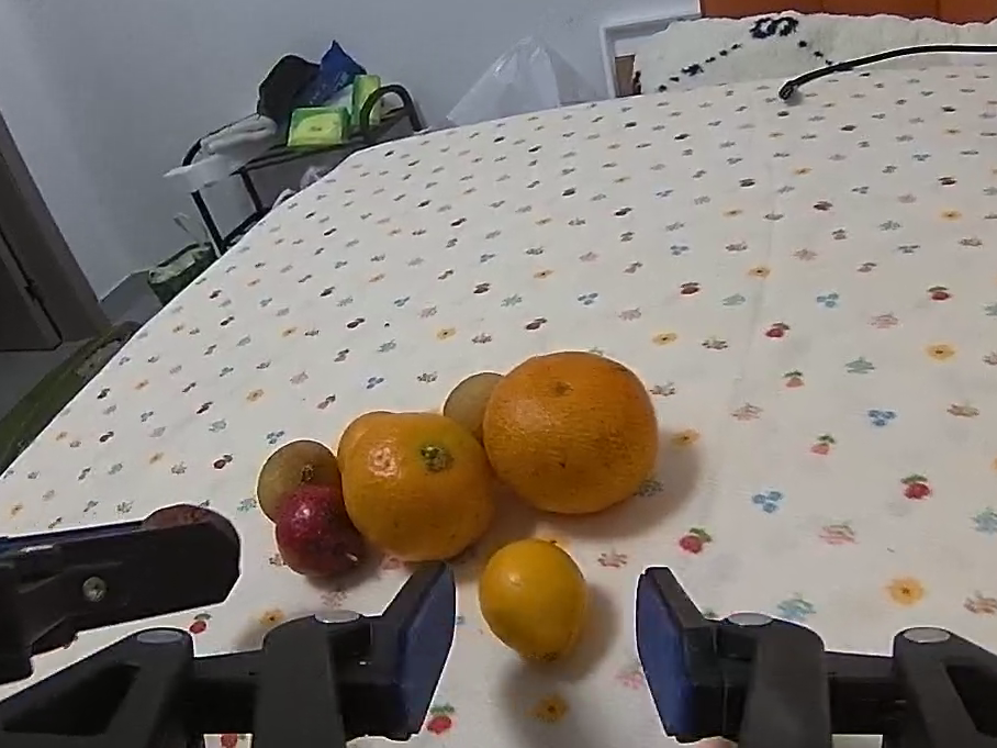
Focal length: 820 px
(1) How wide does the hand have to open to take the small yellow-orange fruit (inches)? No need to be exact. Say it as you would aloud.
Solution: one inch
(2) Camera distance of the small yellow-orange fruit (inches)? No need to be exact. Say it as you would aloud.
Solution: seven inches
